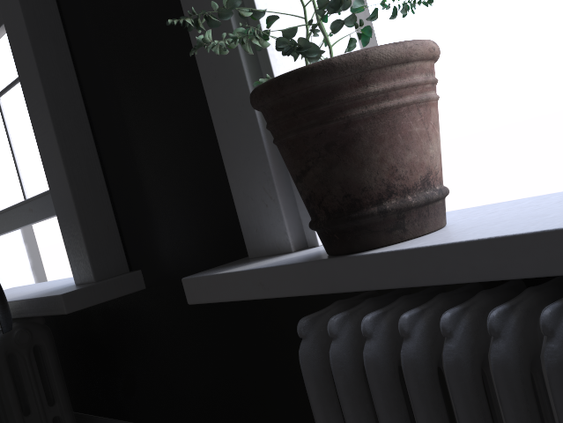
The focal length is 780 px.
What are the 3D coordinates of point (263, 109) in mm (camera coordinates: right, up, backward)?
(-33, 191, -1466)

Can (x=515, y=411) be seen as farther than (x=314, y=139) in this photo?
No

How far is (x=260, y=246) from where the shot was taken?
6.18ft

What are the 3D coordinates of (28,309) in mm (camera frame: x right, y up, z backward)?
(-898, -349, -2781)

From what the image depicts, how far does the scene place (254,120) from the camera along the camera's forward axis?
179 cm

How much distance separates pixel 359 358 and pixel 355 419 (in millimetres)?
107

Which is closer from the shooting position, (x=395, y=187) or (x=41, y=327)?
(x=395, y=187)

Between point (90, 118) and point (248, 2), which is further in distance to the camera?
point (90, 118)

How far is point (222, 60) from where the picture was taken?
1.83 metres

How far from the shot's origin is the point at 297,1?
194 centimetres

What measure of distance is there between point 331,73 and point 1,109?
2318mm

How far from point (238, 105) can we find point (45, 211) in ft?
5.04

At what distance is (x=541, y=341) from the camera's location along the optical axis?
1.12m

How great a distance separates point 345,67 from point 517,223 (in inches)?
15.1

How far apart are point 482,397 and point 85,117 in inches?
76.7

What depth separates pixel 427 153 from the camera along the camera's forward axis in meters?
1.41

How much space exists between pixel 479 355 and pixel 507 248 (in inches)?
6.6

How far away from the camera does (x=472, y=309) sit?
1191mm

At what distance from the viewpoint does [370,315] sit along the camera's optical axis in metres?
1.31

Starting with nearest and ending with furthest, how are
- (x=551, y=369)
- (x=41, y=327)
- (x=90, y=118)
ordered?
1. (x=551, y=369)
2. (x=90, y=118)
3. (x=41, y=327)

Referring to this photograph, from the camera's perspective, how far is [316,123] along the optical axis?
137cm

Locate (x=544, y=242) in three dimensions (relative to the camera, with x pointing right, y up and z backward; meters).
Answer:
(0.37, -0.04, -1.09)

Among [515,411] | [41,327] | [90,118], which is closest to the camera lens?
[515,411]
